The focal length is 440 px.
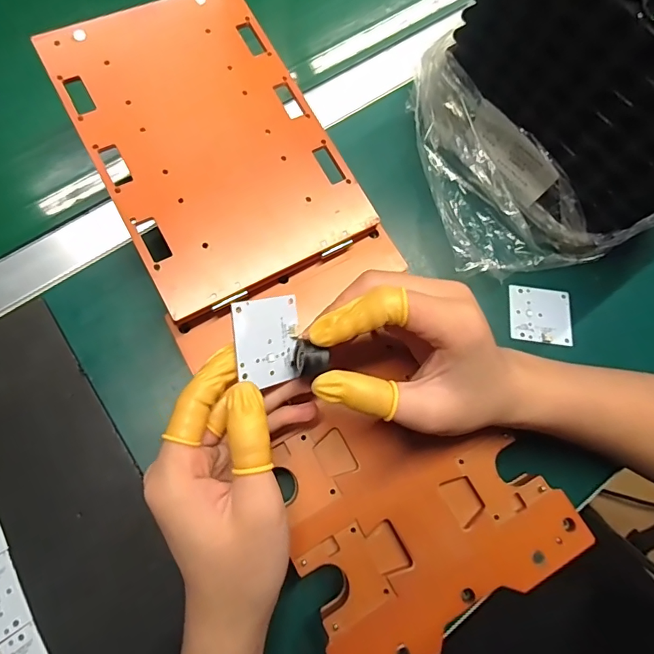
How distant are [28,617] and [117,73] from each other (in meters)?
0.36

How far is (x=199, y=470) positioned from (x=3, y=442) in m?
0.17

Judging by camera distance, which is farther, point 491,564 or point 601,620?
point 601,620

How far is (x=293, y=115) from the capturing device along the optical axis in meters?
0.32

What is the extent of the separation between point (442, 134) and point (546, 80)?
89 mm

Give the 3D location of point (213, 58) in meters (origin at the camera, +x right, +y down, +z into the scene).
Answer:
(-0.086, -0.203, 0.310)

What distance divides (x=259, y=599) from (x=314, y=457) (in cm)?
8.9

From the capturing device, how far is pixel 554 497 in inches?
11.54

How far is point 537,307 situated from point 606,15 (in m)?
0.19

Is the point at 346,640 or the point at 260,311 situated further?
the point at 346,640

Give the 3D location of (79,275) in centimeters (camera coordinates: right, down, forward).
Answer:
(-19.5, -4.1, 32.4)

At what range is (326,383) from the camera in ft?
0.74

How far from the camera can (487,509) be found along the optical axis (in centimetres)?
28.8

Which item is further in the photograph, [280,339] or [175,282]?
[175,282]

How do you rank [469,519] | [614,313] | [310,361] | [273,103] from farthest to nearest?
[614,313]
[273,103]
[469,519]
[310,361]

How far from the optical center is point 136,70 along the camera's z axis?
0.958ft

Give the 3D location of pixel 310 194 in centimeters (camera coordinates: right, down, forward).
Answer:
(-1.3, -9.5, 30.7)

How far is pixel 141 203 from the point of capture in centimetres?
27.5

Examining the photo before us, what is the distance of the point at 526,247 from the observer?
37.0 centimetres

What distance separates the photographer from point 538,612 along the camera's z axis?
1.329 ft

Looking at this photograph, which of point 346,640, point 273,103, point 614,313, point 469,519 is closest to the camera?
point 346,640

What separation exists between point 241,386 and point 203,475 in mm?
45

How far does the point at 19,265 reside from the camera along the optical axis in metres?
0.32
